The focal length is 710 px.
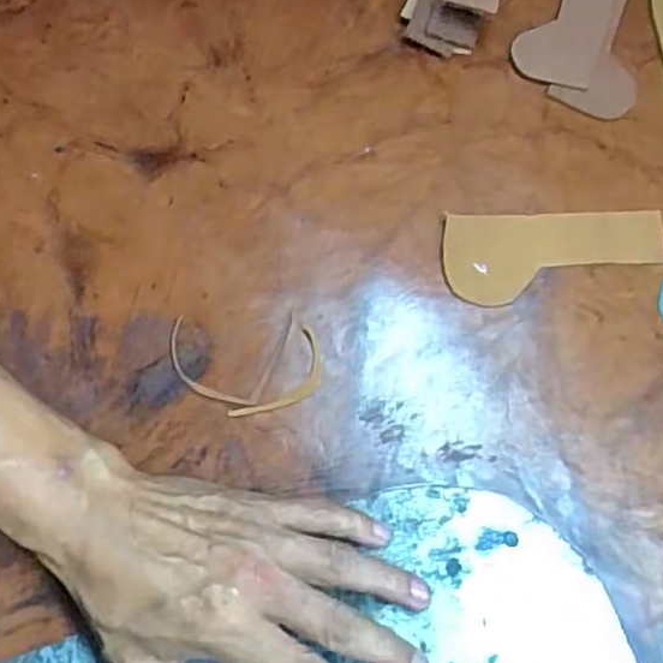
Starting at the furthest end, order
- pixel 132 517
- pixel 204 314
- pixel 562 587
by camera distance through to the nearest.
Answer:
pixel 204 314 > pixel 562 587 > pixel 132 517

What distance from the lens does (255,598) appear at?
305 millimetres

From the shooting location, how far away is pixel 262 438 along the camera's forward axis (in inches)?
14.67

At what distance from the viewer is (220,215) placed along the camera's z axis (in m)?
0.422

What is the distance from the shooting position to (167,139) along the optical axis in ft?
1.456

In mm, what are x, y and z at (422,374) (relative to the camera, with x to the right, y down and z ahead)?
(48, 23, 386)

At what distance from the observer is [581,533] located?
14.06 inches

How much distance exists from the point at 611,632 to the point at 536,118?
0.936ft

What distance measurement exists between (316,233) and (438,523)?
175mm

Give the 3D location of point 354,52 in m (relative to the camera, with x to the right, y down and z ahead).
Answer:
(0.015, -0.185, 0.462)

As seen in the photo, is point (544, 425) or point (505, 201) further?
point (505, 201)

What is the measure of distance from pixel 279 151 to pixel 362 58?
3.55 inches

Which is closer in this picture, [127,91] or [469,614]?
[469,614]

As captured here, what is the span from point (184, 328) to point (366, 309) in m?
0.102

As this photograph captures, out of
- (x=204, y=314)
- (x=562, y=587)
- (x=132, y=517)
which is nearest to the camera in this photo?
(x=132, y=517)

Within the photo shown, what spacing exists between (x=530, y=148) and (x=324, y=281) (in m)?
0.149

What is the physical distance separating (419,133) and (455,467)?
205 mm

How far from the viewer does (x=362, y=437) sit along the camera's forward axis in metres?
0.374

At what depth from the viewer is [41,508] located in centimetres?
30.7

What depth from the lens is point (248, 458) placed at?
1.211 feet

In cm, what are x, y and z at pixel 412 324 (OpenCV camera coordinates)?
(4.5, -0.4, 39.5)

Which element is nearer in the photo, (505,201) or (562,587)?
(562,587)

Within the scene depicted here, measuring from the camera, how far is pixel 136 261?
0.411m
